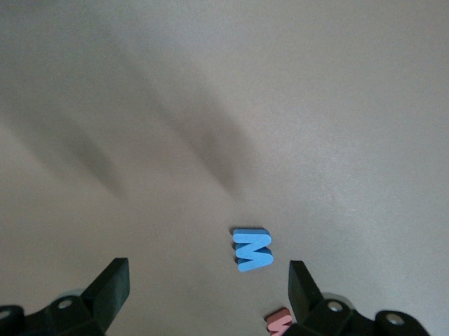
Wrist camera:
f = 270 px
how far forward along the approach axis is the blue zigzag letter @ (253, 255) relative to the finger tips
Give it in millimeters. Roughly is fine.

65 millimeters.

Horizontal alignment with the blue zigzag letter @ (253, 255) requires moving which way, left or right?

Right.

